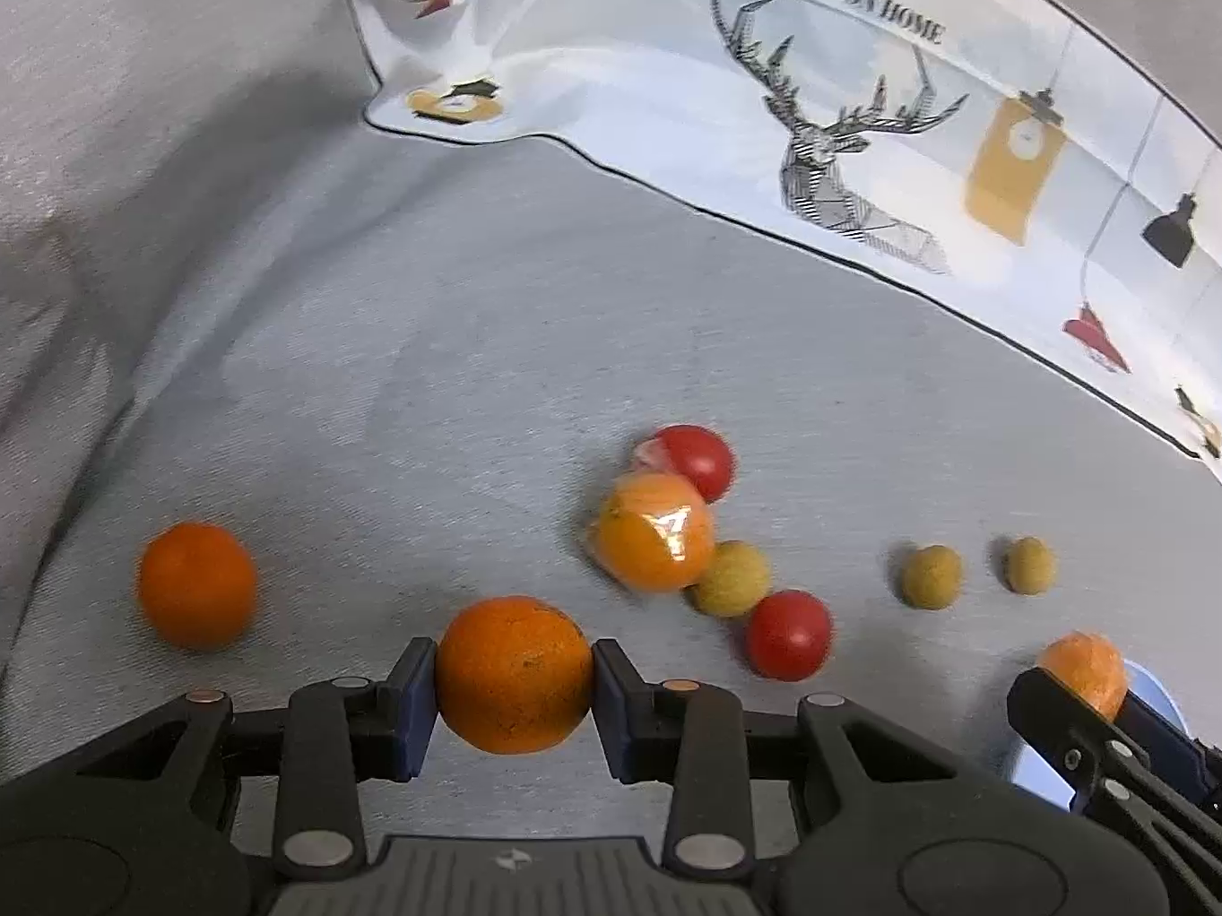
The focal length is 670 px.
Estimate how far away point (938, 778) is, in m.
0.07
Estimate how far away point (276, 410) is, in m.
0.24
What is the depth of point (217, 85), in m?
0.18
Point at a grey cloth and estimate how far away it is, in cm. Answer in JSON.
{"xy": [130, 272], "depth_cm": 19.2}
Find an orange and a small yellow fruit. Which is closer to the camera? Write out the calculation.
Orange: at (514, 664), depth: about 13.3 cm
Small yellow fruit: at (738, 580), depth: about 21.5 cm
Comparison: 13.3 < 21.5
Answer: orange
